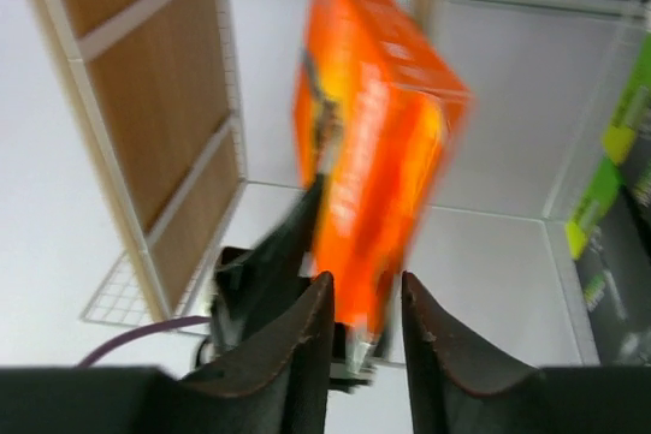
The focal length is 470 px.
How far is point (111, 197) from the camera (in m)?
0.268
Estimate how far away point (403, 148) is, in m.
0.130
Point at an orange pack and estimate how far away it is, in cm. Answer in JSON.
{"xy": [380, 105], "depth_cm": 12.8}
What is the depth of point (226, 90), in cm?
41.8
